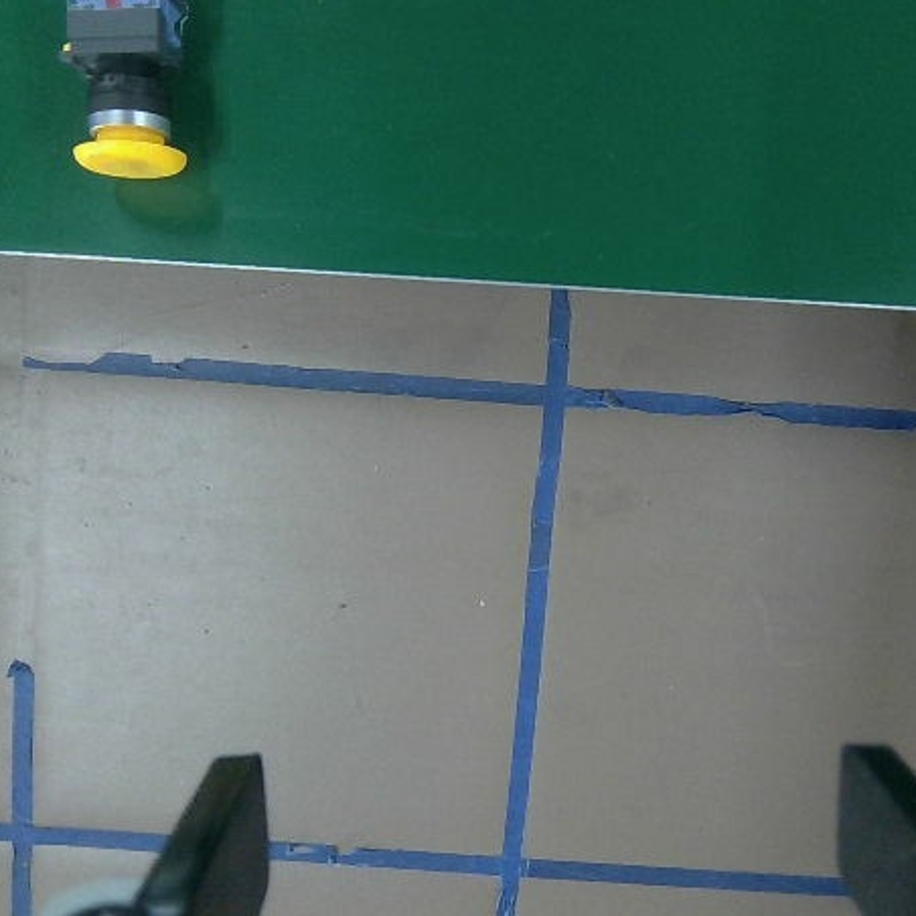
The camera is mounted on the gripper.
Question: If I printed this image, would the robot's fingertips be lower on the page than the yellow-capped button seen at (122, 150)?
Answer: Yes.

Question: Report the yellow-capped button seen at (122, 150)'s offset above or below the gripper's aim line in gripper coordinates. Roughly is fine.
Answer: Move the gripper 14 cm up.

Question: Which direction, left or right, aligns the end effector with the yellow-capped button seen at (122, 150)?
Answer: The yellow-capped button seen at (122, 150)? left.

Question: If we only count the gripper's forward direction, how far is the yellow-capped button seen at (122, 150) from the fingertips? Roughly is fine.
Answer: 19 cm ahead.

